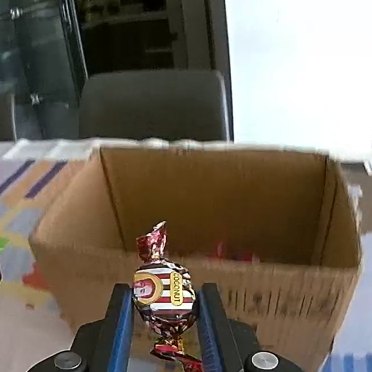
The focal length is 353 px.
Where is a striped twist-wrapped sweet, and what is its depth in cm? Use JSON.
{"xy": [164, 295], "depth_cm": 10.7}
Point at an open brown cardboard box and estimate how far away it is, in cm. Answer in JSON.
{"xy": [279, 308], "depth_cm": 21.0}
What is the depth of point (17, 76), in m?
1.806
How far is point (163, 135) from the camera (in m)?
0.797
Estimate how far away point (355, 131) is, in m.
1.275
